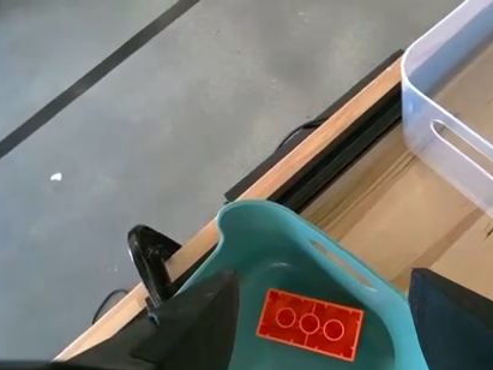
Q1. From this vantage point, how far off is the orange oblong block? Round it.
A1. 10 inches

